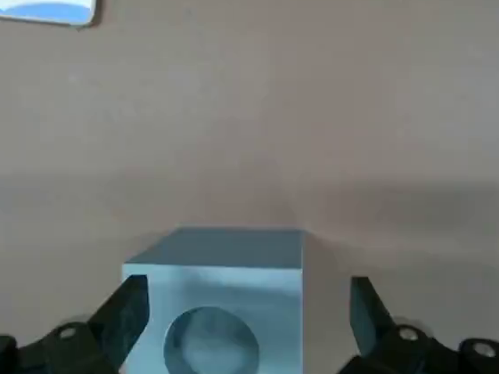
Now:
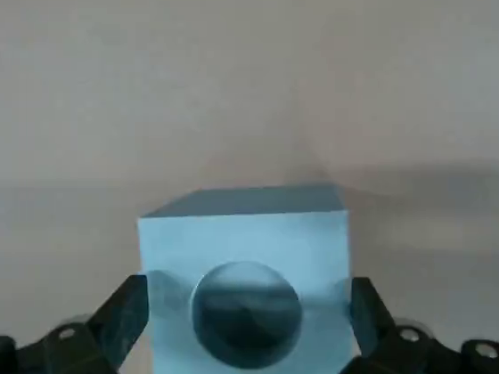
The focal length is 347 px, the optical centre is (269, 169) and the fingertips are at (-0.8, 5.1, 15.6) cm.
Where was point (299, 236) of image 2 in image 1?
[263, 291]
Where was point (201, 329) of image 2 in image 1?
[173, 362]
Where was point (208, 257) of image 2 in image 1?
[183, 300]
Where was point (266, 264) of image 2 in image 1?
[234, 312]
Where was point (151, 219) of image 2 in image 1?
[135, 264]
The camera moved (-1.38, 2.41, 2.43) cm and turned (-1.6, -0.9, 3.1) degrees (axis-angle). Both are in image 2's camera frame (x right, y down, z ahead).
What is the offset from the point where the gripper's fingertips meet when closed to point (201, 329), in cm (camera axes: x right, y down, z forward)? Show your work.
Same point in image 1: (173, 362)
Lens distortion: small
Without the rotation = (173, 362) rotated by (1.6, 0.9, -3.1) degrees = (190, 353)
Parallax in y = 353 - 329 = 24 px
Pixels from centre = 353 - 169 = 184 px
Depth = (focal length × move down - pixels from centre × move ahead) / parallax = (347 × 2.41 - 184 × 2.43) / 24 = (836.27 - 447.12) / 24 = 389.15 / 24 = 16.2 cm
Right of the camera = (x - centre x) × depth / focal length = (201 - 269) × 16.2 / 347 = -3.2 cm
Down from the camera = (y - centre y) × depth / focal length = (329 - 169) × 16.2 / 347 = 7.5 cm
From the fingertips = (right, down, depth) - fingertips = (-3.2, 7.5, 16.2) - (-0.8, 5.1, 15.6) = (-2.4, 2.4, 0.6) cm
Between the fingers? no
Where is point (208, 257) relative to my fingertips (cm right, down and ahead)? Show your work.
Same point in image 1: (183, 300)
Lens distortion: small
Without the rotation = (183, 300) rotated by (1.6, 0.9, -3.1) degrees = (196, 293)
Parallax in y = 293 - 257 = 36 px
Pixels from centre = 293 - 169 = 124 px
Depth = (focal length × move down - pixels from centre × move ahead) / parallax = (347 × 2.41 - 124 × 2.43) / 36 = (836.27 - 301.32) / 36 = 534.95 / 36 = 14.9 cm
Right of the camera = (x - centre x) × depth / focal length = (208 - 269) × 14.9 / 347 = -2.6 cm
Down from the camera = (y - centre y) × depth / focal length = (257 - 169) × 14.9 / 347 = 3.8 cm
From the fingertips = (right, down, depth) - fingertips = (-2.6, 3.8, 14.9) - (-0.8, 5.1, 15.6) = (-1.8, -1.3, -0.7) cm
Between the fingers? maybe
